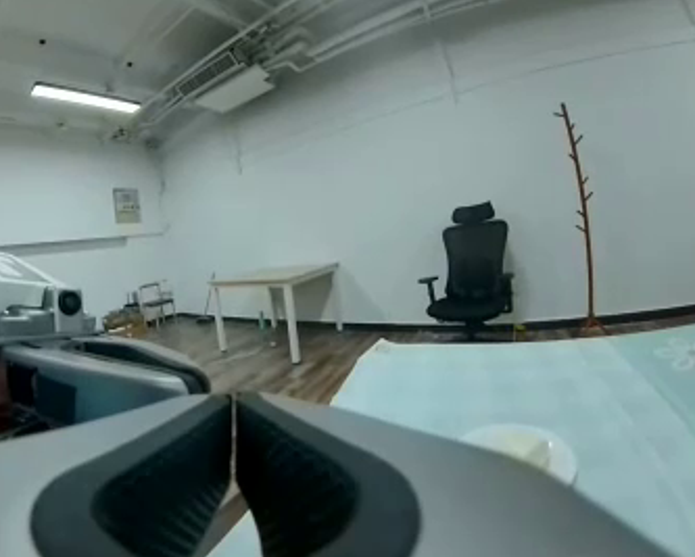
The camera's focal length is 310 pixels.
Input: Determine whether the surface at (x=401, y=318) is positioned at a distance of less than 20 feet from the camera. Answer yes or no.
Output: Yes.
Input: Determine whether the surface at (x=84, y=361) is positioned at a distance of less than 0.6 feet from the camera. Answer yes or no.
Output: Yes.
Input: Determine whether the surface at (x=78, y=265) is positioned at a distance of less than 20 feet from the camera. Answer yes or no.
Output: Yes.
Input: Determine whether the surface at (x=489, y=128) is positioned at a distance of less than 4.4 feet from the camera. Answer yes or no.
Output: No.
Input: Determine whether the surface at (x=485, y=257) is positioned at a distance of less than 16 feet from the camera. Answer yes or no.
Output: Yes.
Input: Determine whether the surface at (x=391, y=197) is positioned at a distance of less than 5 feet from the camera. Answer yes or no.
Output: No.
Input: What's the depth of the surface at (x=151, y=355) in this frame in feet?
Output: 0.5 feet.
